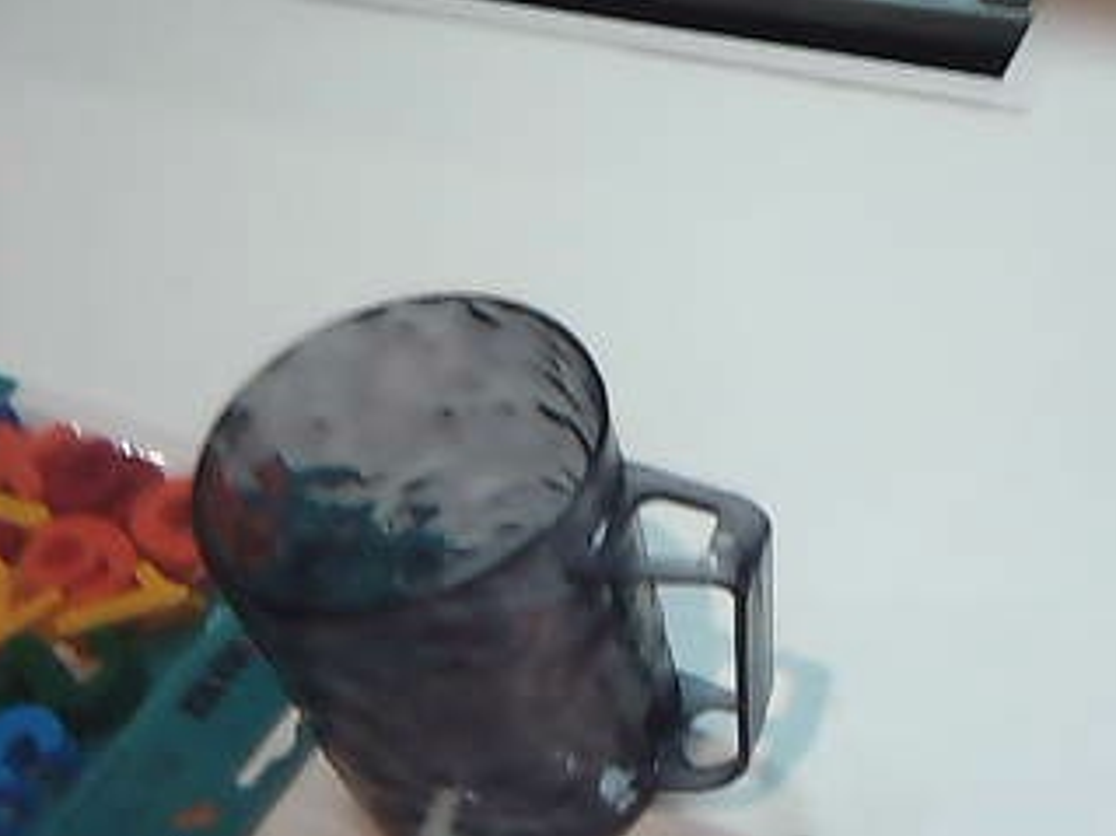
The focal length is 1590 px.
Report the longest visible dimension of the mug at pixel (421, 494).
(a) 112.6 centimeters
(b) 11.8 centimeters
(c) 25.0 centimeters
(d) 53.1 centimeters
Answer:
(b) 11.8 centimeters
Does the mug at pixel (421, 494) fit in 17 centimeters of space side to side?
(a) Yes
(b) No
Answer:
(a) Yes
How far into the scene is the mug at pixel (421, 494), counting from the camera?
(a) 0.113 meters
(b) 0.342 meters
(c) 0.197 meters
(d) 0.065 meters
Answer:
(b) 0.342 meters
